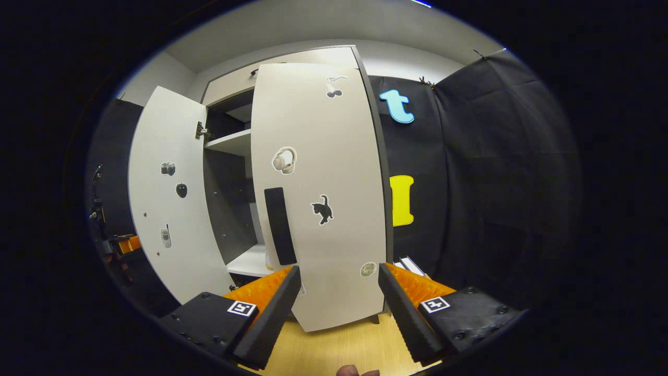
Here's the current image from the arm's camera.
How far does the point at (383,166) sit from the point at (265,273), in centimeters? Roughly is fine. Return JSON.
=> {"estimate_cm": 45}
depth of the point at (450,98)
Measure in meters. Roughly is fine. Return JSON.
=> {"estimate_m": 0.73}
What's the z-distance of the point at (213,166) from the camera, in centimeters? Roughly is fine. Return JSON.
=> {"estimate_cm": 44}
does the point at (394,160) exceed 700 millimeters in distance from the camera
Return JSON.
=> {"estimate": true}
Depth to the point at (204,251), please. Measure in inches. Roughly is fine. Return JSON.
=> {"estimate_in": 13}
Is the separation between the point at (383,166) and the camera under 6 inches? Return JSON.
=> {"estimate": false}
